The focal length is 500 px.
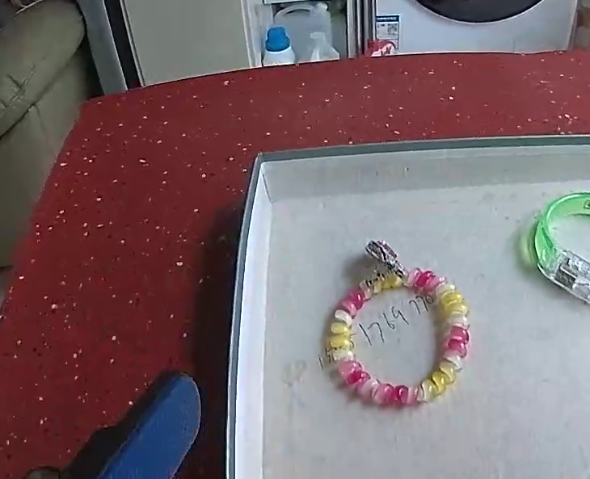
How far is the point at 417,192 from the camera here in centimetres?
28.6

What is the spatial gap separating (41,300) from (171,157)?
0.137m

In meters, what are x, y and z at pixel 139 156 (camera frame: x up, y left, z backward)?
(0.060, 0.118, -0.358)

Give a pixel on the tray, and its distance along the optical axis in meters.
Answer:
(549, 406), 0.185 meters

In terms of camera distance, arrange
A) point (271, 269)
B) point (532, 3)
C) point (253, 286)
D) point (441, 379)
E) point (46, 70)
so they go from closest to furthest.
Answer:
point (441, 379)
point (253, 286)
point (271, 269)
point (46, 70)
point (532, 3)

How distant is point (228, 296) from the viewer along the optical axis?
0.854 feet

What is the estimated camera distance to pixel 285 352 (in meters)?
0.227

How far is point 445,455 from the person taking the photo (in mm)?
181

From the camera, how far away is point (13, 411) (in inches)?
8.96

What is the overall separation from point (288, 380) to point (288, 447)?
0.032 metres

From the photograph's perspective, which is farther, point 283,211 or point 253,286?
point 283,211

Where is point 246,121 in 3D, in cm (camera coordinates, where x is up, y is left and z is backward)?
(8.7, 3.9, -36.8)

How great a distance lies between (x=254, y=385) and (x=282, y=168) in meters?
0.126

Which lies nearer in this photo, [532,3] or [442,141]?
[442,141]

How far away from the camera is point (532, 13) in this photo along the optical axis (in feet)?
3.698

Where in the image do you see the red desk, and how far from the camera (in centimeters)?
(117, 245), 29.8 centimeters

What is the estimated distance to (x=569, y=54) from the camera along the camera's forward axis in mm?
396

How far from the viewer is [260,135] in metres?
0.353

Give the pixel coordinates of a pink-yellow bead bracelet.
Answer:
[398, 336]

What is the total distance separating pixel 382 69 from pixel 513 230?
0.677ft
